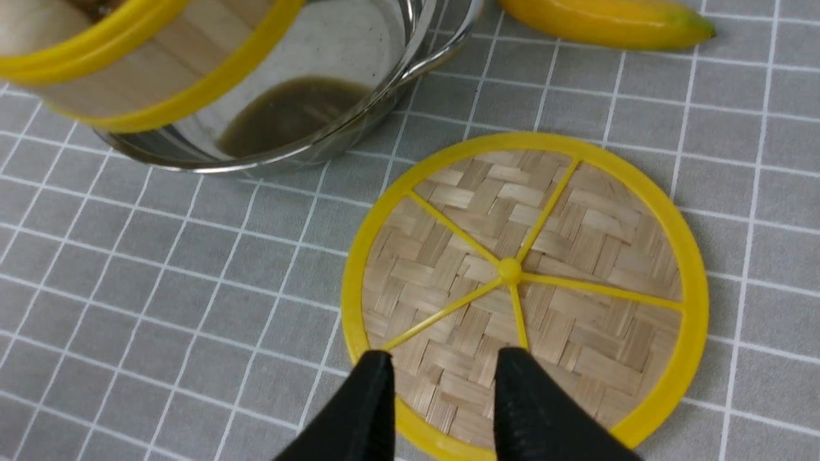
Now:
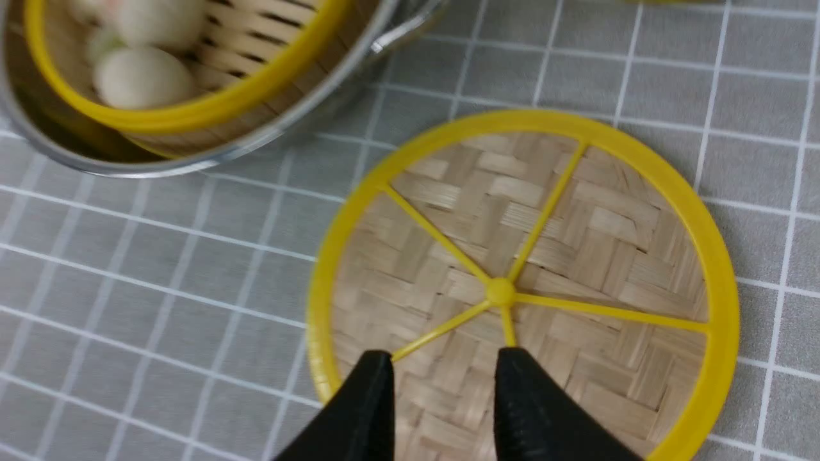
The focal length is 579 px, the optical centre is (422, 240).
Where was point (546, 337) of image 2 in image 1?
[547, 310]
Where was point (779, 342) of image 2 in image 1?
[743, 323]
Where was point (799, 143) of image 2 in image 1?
[756, 165]
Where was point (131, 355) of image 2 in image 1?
[180, 333]
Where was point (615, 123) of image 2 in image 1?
[603, 145]
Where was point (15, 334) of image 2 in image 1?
[76, 316]
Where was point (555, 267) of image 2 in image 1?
[554, 254]
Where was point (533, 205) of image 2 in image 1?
[535, 206]
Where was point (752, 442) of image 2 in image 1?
[723, 404]
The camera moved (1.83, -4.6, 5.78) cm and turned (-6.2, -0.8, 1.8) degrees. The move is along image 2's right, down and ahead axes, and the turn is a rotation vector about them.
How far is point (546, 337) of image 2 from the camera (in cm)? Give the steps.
Same point in image 1: (547, 310)
Lens distortion: small
Without the rotation = (547, 310) rotated by (6.2, 0.8, -1.8) degrees = (556, 243)
Disparity in y = 243 − 337 = -94 px
Pixels from centre = 243 − 240 = 3 px
Depth = (focal length × move down − pixels from centre × move ahead) / disparity = (579 × (-4.6) − 3 × 5.78) / (-94) = (-2663.4 − 17.34) / (-94) = -2680.74 / (-94) = 28.5 cm
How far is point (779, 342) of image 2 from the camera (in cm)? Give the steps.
Same point in image 1: (743, 323)
Lens distortion: small
Without the rotation = (743, 323) rotated by (6.2, 0.8, -1.8) degrees = (752, 250)
Disparity in y = 250 − 342 = -92 px
Pixels from centre = 250 − 240 = 10 px
Depth = (focal length × move down − pixels from centre × move ahead) / disparity = (579 × (-4.6) − 10 × 5.78) / (-92) = (-2663.4 − 57.8) / (-92) = -2721.2 / (-92) = 29.6 cm
